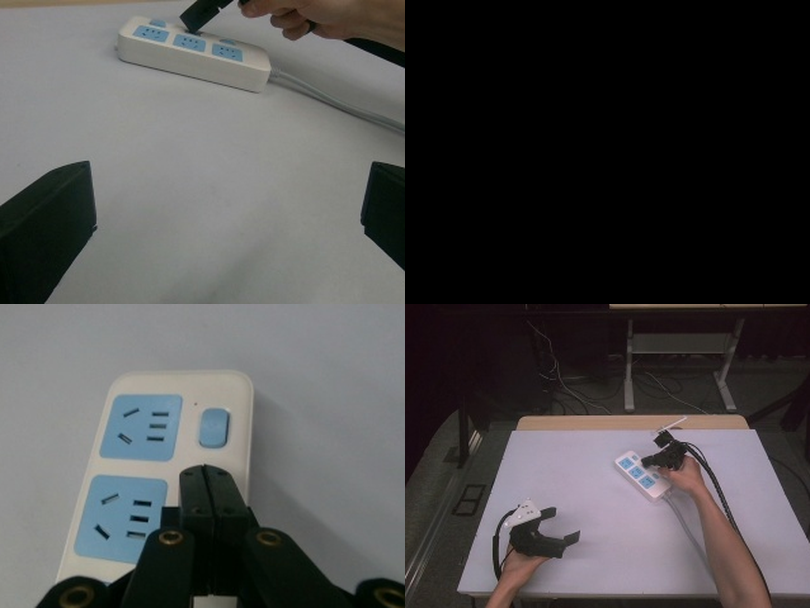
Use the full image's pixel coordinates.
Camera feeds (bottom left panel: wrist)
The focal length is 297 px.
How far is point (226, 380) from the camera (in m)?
0.136
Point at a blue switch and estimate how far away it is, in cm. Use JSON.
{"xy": [215, 427], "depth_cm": 12.5}
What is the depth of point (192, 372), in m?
0.141
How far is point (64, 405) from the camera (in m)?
0.189
